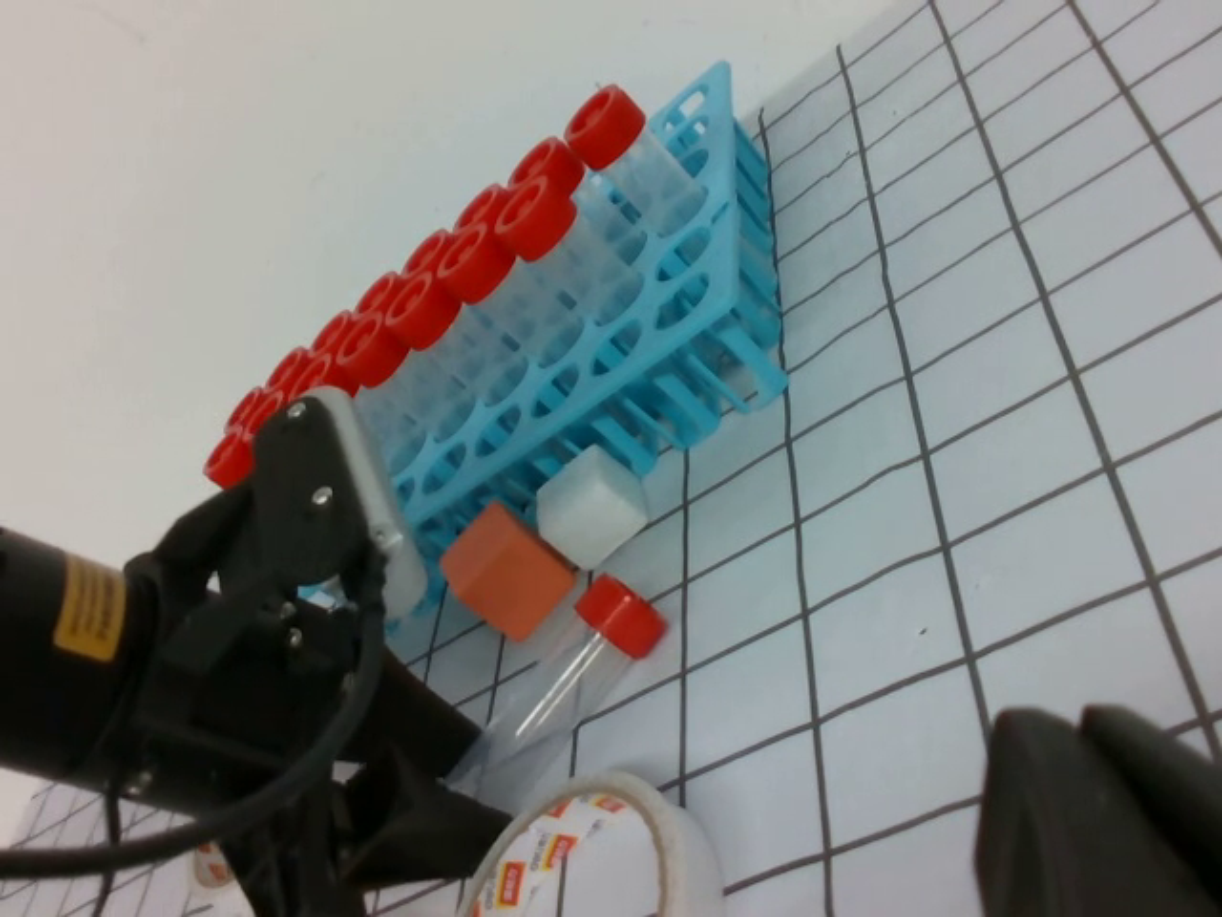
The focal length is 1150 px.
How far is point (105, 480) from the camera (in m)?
0.85
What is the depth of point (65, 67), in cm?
62.9
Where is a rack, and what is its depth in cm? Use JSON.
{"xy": [669, 323], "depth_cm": 43.8}
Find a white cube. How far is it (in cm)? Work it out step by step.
Location: (590, 514)
Edge pixels: (551, 544), (631, 473)
Apparent size = √((631 − 551)² + (544 − 473)²) = 107 px
Physical size ≈ 4.3 cm
Depth = focal length × physical size / apparent size = 1150 × 4.3 / 107 = 46.2 cm
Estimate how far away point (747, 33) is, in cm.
59.5
